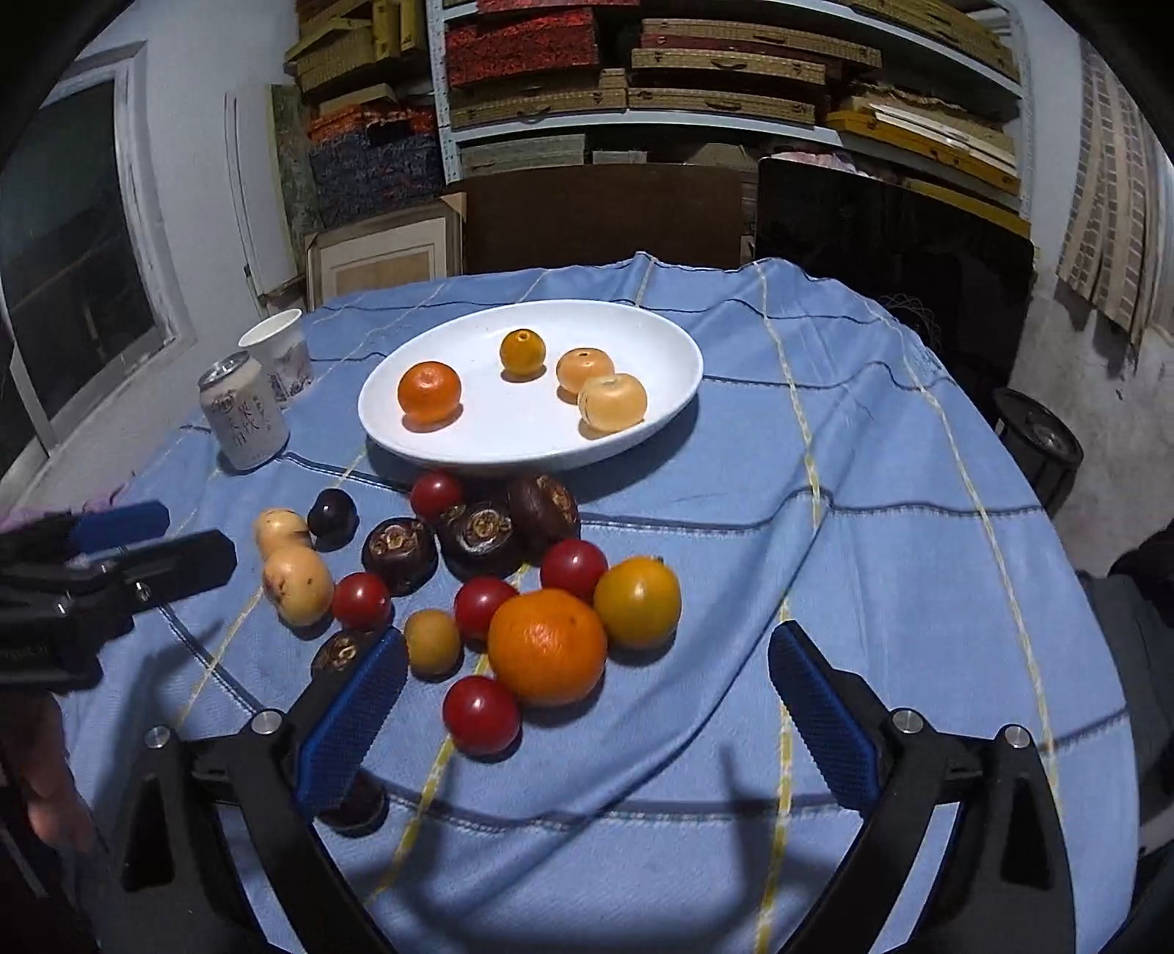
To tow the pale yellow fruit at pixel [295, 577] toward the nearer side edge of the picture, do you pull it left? yes
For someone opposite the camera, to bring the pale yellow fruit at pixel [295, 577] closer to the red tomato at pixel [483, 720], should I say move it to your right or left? left
